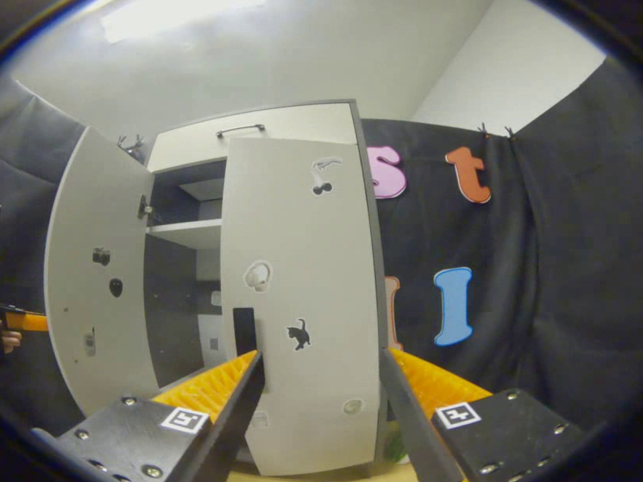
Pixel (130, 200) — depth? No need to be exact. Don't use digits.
forty-one centimetres
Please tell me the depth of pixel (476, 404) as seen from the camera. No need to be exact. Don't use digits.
six centimetres
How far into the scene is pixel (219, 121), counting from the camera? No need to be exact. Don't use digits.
fifty-three centimetres
